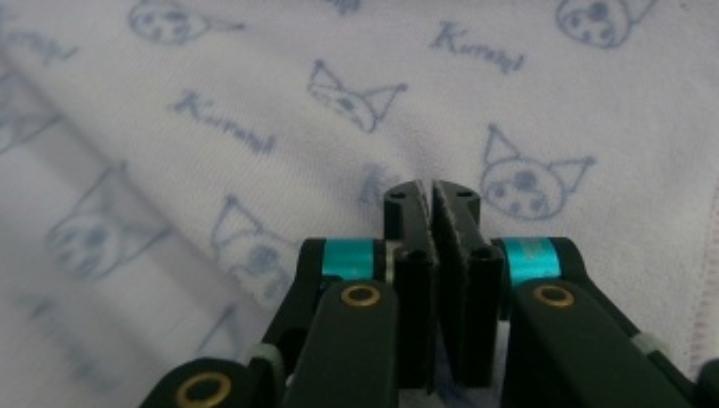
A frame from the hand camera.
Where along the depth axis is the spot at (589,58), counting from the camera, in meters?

0.134 meters

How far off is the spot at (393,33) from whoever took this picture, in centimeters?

14.4 centimeters

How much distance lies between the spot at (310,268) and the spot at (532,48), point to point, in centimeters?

10.1 centimeters

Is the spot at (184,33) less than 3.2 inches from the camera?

No

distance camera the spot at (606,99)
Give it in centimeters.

12.8 centimeters

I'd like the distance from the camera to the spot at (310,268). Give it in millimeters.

81 millimeters

